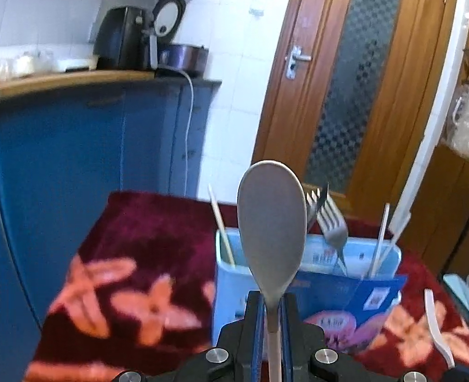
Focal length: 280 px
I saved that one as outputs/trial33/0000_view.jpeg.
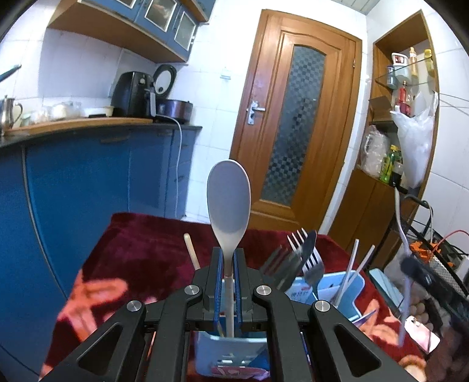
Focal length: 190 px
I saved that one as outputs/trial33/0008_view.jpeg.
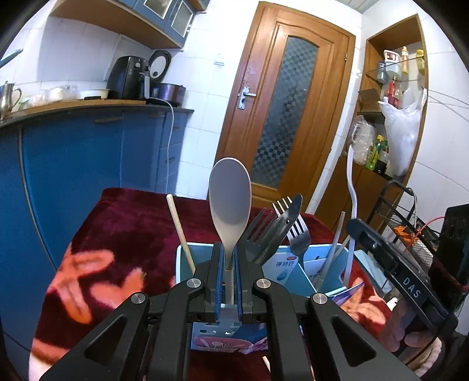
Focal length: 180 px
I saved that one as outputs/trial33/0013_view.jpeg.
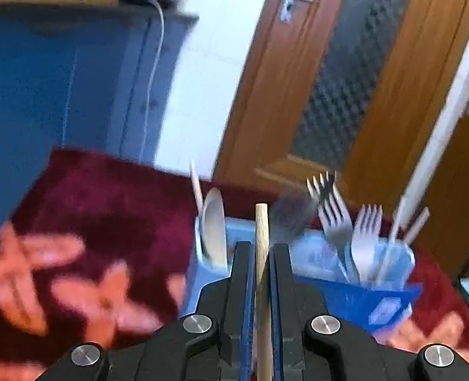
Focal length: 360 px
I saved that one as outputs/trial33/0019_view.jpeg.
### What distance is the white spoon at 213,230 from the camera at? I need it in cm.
26

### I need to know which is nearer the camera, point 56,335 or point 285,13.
point 56,335

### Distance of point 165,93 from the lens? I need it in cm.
150

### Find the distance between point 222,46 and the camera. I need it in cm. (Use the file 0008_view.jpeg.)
115

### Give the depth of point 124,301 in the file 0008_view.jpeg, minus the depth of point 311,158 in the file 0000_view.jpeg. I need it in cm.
-129

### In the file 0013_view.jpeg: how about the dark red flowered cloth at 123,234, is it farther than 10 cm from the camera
yes

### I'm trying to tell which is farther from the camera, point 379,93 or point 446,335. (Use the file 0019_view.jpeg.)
point 379,93

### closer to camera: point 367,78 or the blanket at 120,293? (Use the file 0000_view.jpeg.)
blanket at 120,293

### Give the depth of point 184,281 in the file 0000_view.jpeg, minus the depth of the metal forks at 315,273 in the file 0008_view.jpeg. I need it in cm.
17

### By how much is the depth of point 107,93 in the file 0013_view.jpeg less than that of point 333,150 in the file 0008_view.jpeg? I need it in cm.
61

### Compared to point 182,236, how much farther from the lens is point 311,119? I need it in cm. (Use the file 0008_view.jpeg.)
86

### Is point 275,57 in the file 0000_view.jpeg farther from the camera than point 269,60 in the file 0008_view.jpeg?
yes

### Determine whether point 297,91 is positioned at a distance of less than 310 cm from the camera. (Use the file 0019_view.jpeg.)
yes

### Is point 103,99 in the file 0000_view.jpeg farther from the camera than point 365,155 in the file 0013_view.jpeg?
no

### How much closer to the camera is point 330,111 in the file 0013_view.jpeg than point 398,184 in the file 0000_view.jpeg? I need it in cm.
26

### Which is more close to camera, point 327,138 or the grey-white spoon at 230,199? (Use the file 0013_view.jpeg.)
grey-white spoon at 230,199

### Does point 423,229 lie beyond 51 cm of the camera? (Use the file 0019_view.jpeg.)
yes

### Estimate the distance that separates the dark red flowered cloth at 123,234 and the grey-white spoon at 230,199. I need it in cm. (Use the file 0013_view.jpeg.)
24

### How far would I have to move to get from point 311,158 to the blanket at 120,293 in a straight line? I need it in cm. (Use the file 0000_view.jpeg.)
133

